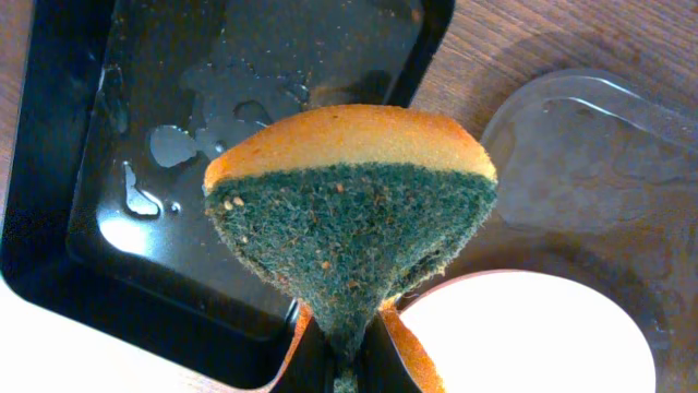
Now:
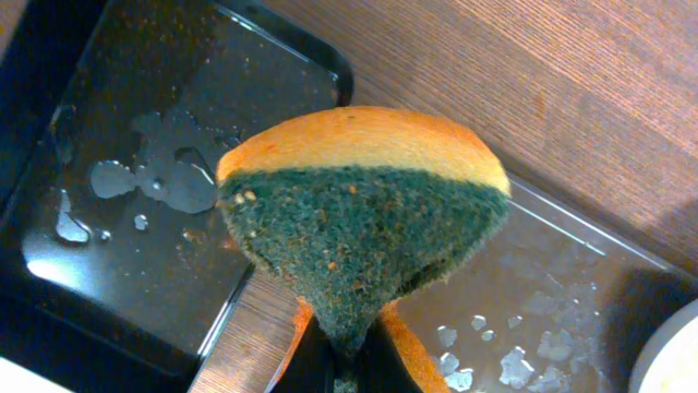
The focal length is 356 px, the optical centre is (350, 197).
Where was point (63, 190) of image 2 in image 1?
[125, 162]
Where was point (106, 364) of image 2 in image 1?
[197, 332]
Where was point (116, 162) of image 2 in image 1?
[173, 126]
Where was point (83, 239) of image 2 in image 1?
[154, 212]
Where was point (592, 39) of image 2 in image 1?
out of view
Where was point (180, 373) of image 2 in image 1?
[269, 338]
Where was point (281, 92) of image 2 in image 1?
[350, 20]
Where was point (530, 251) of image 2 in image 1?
[667, 193]
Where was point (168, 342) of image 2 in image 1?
[253, 309]
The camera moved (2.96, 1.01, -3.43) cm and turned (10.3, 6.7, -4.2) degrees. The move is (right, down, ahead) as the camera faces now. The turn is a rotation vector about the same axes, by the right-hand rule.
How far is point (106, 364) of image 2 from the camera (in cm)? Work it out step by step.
Same point in image 1: (197, 332)
Lens distortion: small
With the camera's turn undone = (197, 332) rotated by (-10.3, -6.7, 4.2) degrees = (114, 408)
Parallax in y = 408 − 364 = 44 px
Pixels from centre = 408 − 197 = 211 px
Depth = (focal length × move down − pixels from centre × move ahead) / parallax = (356 × 1.01 − 211 × (-3.43)) / 44 = (359.56 − (-723.73)) / 44 = 1083.29 / 44 = 24.6 cm
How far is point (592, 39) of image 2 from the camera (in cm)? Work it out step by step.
Same point in image 1: out of view, so can't triangulate
Estimated depth ≈ 25.0 cm
